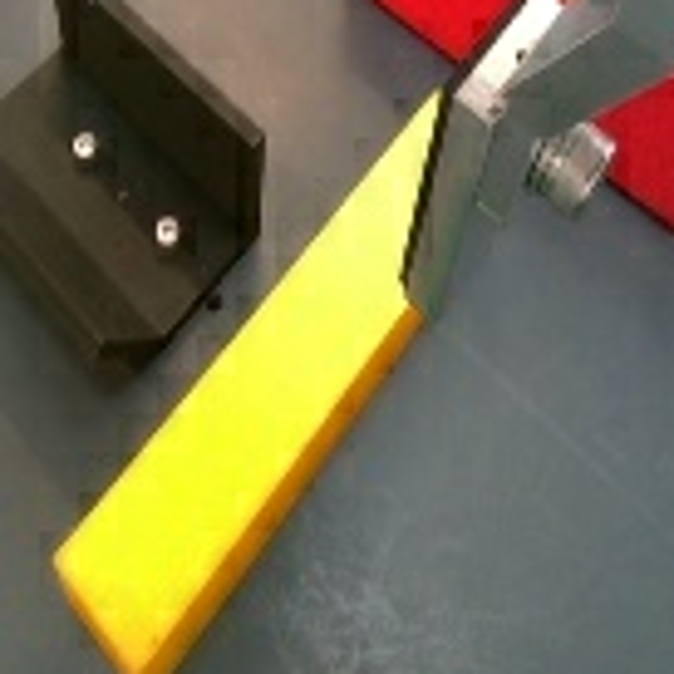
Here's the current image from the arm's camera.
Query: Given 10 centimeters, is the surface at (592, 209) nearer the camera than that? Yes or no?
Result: No.
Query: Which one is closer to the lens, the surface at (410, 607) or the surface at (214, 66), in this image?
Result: The surface at (410, 607).
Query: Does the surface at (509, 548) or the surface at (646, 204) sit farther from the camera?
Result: The surface at (646, 204).
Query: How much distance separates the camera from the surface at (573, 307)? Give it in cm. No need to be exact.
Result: 33 centimeters.
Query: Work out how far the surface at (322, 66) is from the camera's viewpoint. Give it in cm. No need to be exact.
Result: 36 centimeters.
